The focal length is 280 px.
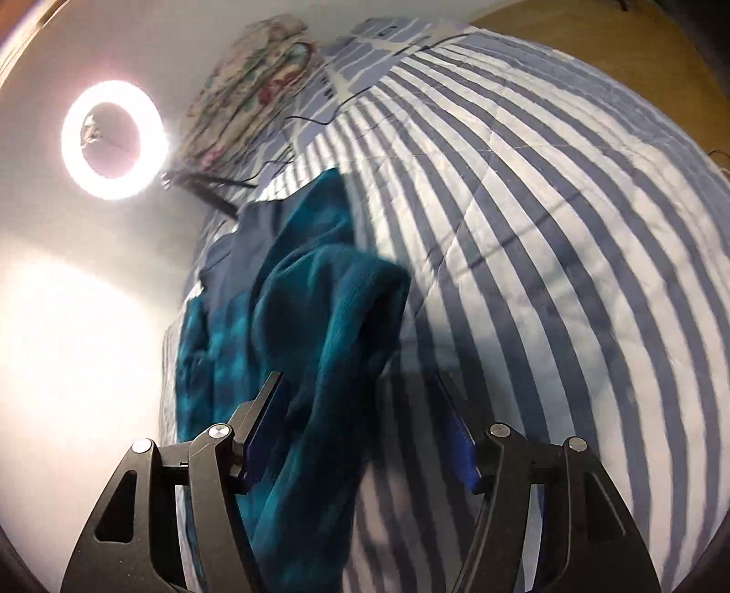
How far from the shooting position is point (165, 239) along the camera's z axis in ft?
2.679

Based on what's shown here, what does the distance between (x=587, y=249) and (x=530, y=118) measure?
5.23 inches

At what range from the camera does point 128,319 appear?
0.624m

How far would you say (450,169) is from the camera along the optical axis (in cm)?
21.0

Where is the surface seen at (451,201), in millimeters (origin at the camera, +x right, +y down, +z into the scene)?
(69, -74, 199)

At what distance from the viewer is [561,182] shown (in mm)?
142

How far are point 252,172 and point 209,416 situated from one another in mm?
582

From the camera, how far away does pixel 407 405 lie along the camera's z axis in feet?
0.557

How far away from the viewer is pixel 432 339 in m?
0.175

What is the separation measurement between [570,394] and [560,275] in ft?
0.222

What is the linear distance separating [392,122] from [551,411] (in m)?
0.338

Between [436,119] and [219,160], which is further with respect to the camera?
[219,160]

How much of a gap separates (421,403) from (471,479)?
0.342 ft

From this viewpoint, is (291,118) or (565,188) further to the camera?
(291,118)

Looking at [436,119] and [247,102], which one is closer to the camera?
[436,119]

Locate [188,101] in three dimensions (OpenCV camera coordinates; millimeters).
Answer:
(-632, -713, 674)

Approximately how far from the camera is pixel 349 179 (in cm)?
30.5

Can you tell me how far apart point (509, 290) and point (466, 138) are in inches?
5.93

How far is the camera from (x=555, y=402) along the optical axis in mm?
114

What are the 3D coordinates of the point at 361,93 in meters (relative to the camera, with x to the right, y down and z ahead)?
(-0.002, -0.360, 0.396)

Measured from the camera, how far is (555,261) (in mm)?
136

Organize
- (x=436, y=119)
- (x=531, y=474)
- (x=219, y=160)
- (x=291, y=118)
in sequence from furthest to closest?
1. (x=219, y=160)
2. (x=291, y=118)
3. (x=436, y=119)
4. (x=531, y=474)

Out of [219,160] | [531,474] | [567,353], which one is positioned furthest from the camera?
[219,160]
